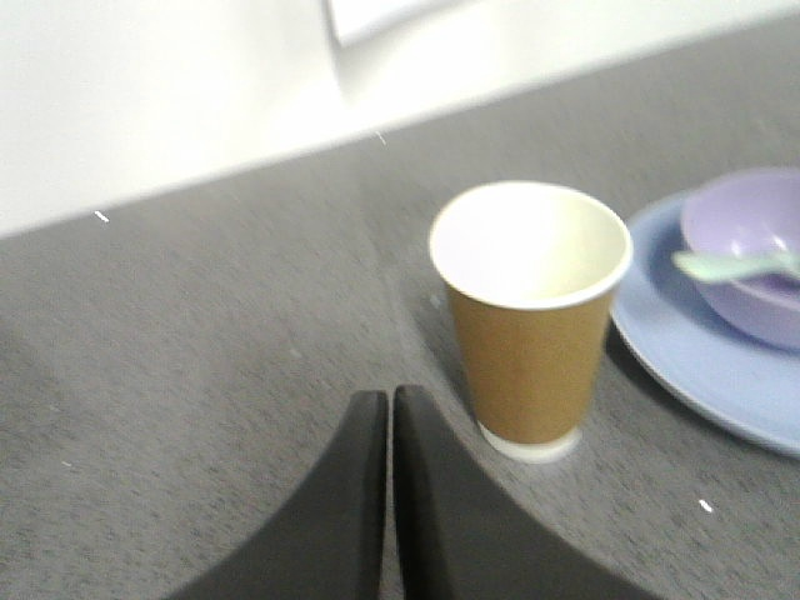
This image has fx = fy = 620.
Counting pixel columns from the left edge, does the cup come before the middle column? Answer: No
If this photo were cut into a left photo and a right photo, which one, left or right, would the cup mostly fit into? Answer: Right
